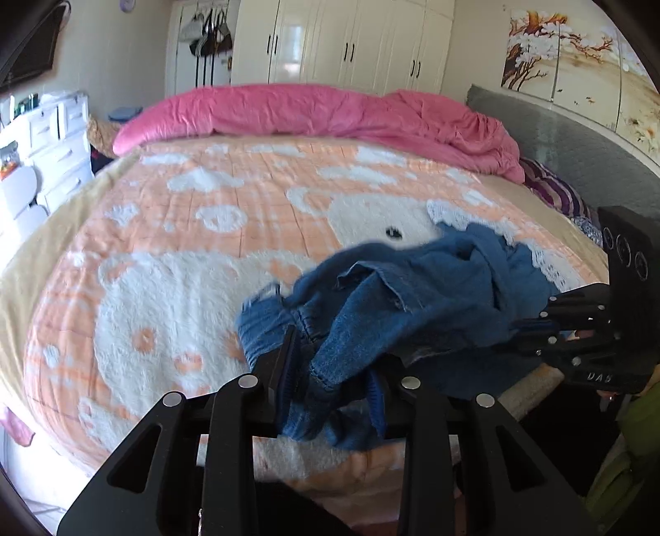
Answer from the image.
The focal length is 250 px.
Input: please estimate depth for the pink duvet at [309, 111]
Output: 76.2 centimetres
